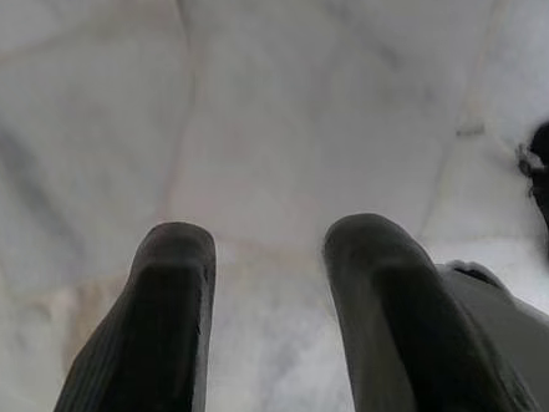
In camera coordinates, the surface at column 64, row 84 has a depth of 642 millimeters.
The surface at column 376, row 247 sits 84 millimeters from the camera.
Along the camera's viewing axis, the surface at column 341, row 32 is 597 millimeters out.
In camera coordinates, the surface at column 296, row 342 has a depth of 647 millimeters.
